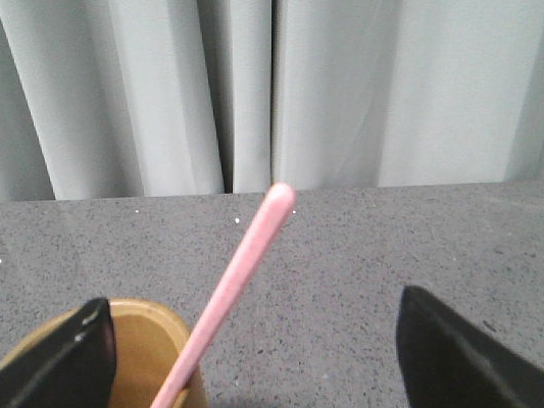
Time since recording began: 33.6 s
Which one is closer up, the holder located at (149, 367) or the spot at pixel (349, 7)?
Closer: the holder located at (149, 367)
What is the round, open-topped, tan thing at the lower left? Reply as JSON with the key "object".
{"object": "cup-like container"}
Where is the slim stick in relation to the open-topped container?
The stick is at the right side of the container, slanting up past its rim.
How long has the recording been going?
33.6 s
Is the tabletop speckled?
Yes, it is.
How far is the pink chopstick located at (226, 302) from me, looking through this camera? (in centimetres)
Roughly 16cm.
